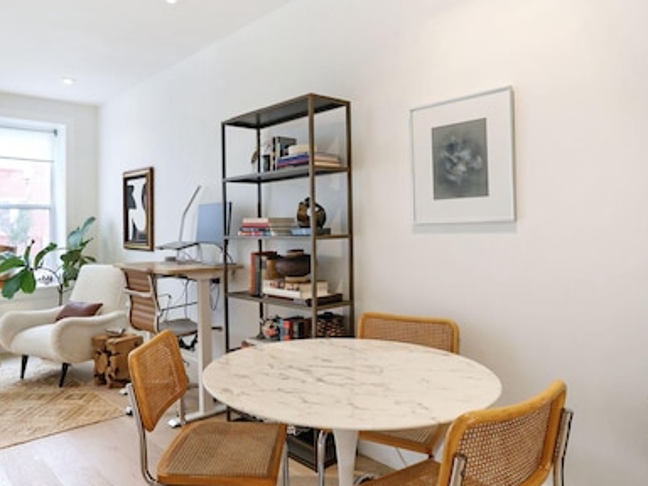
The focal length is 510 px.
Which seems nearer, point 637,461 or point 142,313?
point 637,461

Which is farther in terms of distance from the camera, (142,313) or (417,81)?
(142,313)

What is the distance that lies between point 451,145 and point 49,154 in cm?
468

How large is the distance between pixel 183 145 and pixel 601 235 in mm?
3118

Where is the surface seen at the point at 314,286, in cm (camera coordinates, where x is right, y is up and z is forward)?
(-6, -22, 260)

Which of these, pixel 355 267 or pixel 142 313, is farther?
pixel 142 313

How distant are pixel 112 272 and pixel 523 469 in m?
3.89

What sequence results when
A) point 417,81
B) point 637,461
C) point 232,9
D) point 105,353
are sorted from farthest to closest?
point 105,353, point 232,9, point 417,81, point 637,461

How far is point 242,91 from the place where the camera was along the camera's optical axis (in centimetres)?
352

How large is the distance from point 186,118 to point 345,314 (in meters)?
2.21

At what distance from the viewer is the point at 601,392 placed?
2041 millimetres

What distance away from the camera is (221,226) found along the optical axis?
353cm

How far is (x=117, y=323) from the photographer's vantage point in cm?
418

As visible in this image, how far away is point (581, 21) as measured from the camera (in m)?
2.04

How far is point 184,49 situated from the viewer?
3864 millimetres

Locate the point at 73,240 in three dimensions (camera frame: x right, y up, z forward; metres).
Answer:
(-2.61, 0.03, 4.99)

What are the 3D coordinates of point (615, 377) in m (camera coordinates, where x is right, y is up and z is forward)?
(1.06, -0.49, 2.01)

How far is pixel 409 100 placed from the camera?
2.56 m

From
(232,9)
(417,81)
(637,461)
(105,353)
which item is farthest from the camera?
(105,353)

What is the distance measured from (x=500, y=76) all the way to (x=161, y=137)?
305 cm

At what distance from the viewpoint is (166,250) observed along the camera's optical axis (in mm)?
4343

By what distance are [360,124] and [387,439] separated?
162 centimetres

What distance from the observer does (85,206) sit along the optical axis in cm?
536
